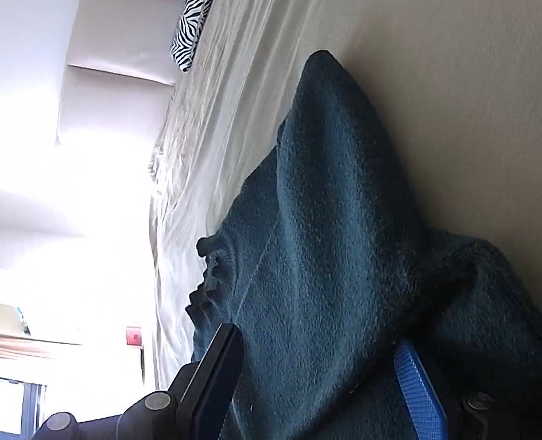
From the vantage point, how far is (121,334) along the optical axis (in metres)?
2.458

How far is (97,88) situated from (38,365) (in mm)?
2112

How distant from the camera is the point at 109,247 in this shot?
2386 mm

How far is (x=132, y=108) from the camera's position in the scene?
167.6 centimetres

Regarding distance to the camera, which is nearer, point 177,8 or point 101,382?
point 177,8

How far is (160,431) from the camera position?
0.207 ft

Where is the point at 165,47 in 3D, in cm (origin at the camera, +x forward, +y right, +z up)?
(150.1, -52.5, 81.8)

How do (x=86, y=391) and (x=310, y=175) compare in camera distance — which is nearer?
(x=310, y=175)

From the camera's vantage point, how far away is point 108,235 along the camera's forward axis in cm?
237.6

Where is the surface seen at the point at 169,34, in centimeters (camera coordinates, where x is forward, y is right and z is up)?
(146.4, -50.3, 87.0)

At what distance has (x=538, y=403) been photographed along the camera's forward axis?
6.1cm

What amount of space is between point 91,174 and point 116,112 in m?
0.518

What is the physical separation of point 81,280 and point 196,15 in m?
1.799

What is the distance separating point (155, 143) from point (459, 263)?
190.4cm

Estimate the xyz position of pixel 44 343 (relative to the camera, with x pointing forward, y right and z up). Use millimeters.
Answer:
(2301, -1860, -936)

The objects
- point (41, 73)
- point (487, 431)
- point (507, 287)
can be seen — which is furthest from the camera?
point (41, 73)

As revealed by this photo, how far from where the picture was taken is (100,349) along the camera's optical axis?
2484mm

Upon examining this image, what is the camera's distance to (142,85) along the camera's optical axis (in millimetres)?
1617

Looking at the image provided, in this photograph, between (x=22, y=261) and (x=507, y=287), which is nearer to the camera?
(x=507, y=287)

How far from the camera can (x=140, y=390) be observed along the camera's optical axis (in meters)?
2.454

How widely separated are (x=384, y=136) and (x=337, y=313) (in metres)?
0.076

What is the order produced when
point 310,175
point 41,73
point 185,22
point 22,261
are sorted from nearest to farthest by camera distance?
point 310,175
point 185,22
point 41,73
point 22,261

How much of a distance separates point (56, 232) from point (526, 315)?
2768 millimetres
